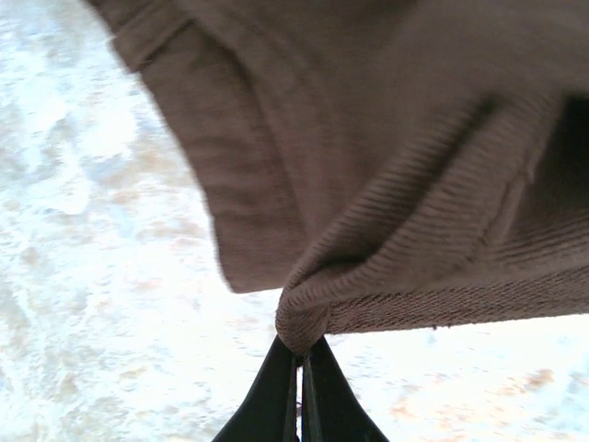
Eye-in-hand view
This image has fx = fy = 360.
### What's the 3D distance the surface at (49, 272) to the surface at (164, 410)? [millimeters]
123 millimeters

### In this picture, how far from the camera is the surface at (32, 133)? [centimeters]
17.9 centimeters

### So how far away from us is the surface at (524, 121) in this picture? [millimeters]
116 millimeters

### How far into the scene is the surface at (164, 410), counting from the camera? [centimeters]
25.3 centimeters

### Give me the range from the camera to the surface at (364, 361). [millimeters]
205 millimeters

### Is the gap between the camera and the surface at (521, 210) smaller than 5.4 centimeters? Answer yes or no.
no

